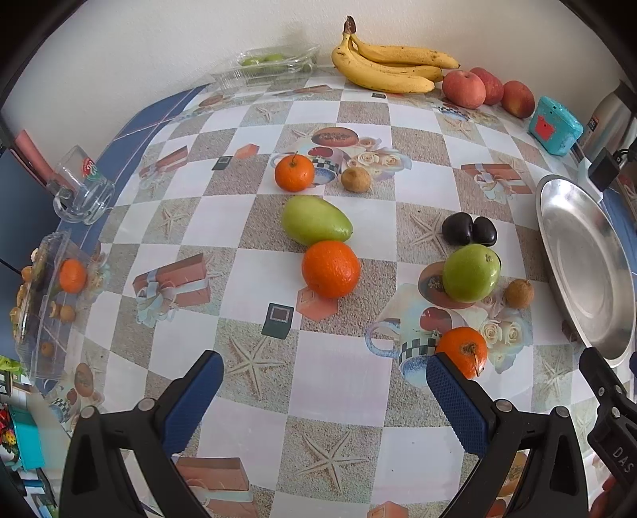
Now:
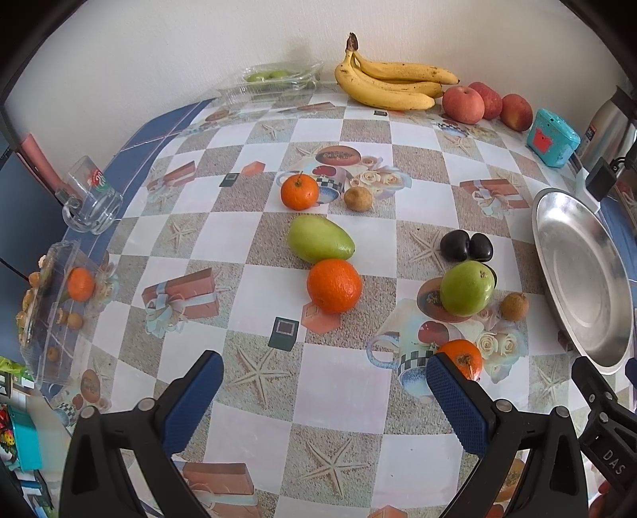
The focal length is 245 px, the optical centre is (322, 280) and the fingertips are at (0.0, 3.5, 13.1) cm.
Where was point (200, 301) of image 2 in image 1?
[192, 287]
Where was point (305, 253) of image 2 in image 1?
[300, 235]
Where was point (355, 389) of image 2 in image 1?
[353, 379]
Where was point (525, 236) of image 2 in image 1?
[528, 222]
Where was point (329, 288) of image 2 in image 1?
[325, 271]
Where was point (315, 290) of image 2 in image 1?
[311, 274]
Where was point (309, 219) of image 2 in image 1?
[304, 200]
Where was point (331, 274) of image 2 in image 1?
[327, 257]
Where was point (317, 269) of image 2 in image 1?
[313, 252]
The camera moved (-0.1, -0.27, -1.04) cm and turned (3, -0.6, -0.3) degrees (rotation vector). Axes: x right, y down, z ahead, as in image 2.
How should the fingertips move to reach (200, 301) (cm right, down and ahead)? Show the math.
In image 1: (192, 287)
Lens distortion: too large to triangulate
Depth by eye ~ 20.2 cm
Right of the camera ~ -11.0 cm
Down from the camera ~ 1.8 cm
Offset = (right, down, depth) - fingertips = (-11.0, 1.8, 20.2) - (0.0, 3.5, 13.1) = (-11.0, -1.7, 7.1) cm
Is that point where the fingertips would close? no
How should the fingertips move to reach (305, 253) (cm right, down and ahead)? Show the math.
In image 1: (300, 235)
Lens distortion: small
Corrected for the turn = (300, 235) rotated by (-3, 0.6, 0.3) degrees = (303, 248)
Parallax in y = 248 - 253 = -5 px, too small to triangulate
Depth by eye ~ 18.4 cm
Right of the camera = (x - centre x) * depth / focal length = (305 - 322) * 18.4 / 245 = -1.3 cm
Down from the camera = (y - centre y) * depth / focal length = (253 - 280) * 18.4 / 245 = -2.0 cm
Offset = (right, down, depth) - fingertips = (-1.3, -2.0, 18.4) - (0.0, 3.5, 13.1) = (-1.3, -5.5, 5.3) cm
Is that point where the fingertips would close? no
